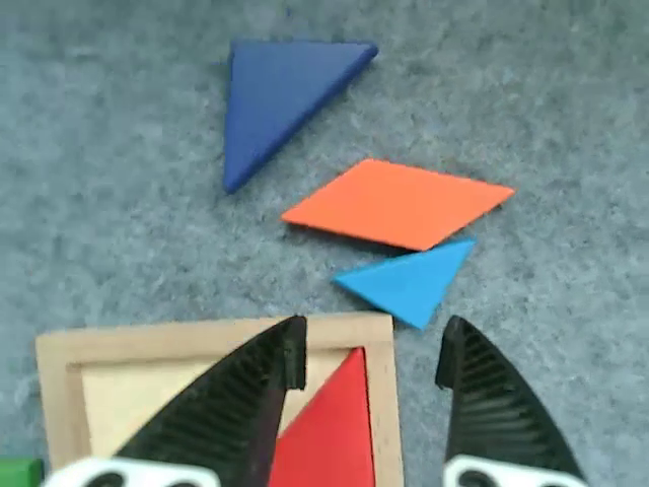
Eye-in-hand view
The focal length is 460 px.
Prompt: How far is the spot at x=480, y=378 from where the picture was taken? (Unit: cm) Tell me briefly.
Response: The spot at x=480, y=378 appears at a camera distance of 9.8 cm.

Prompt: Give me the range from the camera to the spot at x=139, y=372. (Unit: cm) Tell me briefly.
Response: The distance from the camera to the spot at x=139, y=372 is 16.3 cm.

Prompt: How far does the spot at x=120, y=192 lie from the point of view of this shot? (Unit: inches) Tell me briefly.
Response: The depth of the spot at x=120, y=192 is 6.4 in.

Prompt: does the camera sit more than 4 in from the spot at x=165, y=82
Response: yes

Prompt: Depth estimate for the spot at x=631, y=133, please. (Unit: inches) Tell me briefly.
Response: The camera sees the spot at x=631, y=133 at a depth of 6.1 in.

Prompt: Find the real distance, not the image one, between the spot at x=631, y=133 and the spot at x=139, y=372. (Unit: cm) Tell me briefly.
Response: The distance of the spot at x=631, y=133 from the spot at x=139, y=372 is about 18.9 cm.

